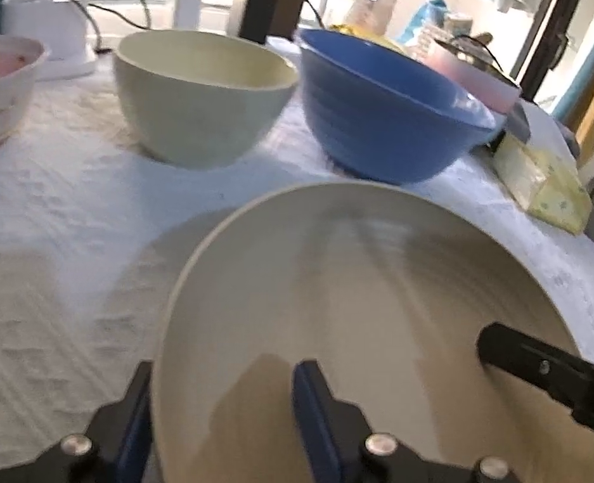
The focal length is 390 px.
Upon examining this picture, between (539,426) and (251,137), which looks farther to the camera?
(251,137)

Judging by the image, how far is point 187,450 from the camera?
0.287 feet

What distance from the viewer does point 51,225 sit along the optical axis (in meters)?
0.161

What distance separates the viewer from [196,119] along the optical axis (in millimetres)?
194

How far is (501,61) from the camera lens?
2005mm

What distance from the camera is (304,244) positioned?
0.162 m

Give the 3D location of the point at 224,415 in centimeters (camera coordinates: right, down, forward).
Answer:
(-2.0, 5.1, 10.4)

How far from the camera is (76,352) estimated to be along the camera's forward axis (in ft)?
0.404

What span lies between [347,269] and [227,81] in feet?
0.582

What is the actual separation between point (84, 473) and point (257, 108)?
187 mm

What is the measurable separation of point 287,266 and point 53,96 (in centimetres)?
24.6

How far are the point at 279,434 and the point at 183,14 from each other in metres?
0.372

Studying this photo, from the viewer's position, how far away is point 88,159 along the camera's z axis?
20.6 centimetres

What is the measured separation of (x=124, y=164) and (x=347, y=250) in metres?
0.140

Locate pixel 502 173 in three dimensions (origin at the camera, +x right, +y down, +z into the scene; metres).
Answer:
(0.241, -0.081, 0.403)

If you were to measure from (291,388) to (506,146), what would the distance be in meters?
0.410

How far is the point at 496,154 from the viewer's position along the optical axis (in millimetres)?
414

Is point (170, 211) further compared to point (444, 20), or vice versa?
point (444, 20)

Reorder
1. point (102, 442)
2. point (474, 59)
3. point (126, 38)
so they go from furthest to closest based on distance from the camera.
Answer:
point (474, 59) > point (126, 38) > point (102, 442)

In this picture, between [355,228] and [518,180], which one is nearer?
[355,228]

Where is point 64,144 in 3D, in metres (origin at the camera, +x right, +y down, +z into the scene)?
(-0.144, -0.065, 0.210)

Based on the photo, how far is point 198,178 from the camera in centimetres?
22.5

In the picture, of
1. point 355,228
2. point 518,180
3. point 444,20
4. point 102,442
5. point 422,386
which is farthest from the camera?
point 444,20
